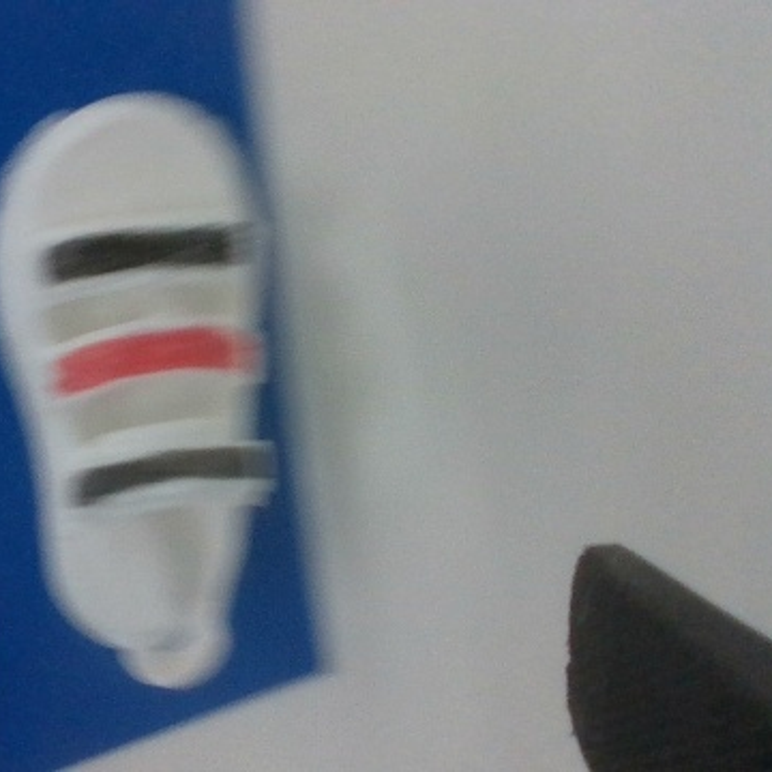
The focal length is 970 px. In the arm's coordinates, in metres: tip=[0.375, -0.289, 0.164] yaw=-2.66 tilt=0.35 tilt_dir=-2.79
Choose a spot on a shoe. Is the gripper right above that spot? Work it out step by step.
Shoe: pixel (138, 367)
Going straight down, the gripper lands at: (121, 379)
Gap right in the picture ~ 0.004 m
Gap up in the picture ~ 0.003 m
Picture right, in the arm's axes = (cos(yaw), sin(yaw)) = (cos(-2.66), sin(-2.66)) = (-0.886, -0.463)
Picture up, in the arm's axes = (-sin(yaw), cos(yaw)) = (0.463, -0.886)
Move = gap right * picture right + gap up * picture up = 0.004 * (-0.886, -0.463) + 0.003 * (0.463, -0.886) = (-0.002, -0.005) m
Target = tip + move = (0.375, -0.289) + (-0.002, -0.005) = (0.373, -0.294) m
Length of the move = sqrt((-0.002)**2 + (-0.005)**2) = 0.005 m
Lined up (within 0.02 m)? 0.005 < 0.02, so yes
